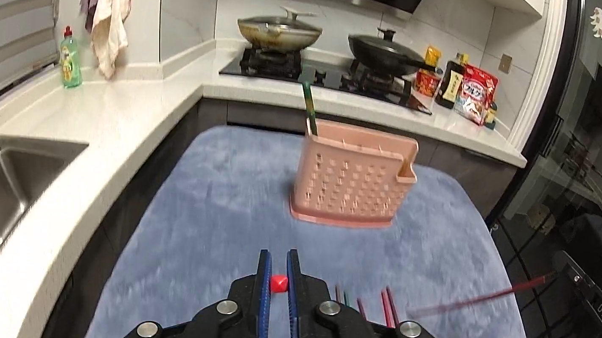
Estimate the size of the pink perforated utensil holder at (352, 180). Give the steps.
True size ≈ 16.2 cm
Opposite edges: (345, 226), (366, 128)
Size in the image = √((366 - 345)² + (226 - 128)²) = 100 px
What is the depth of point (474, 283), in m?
0.345
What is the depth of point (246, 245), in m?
0.362
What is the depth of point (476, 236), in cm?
43.9
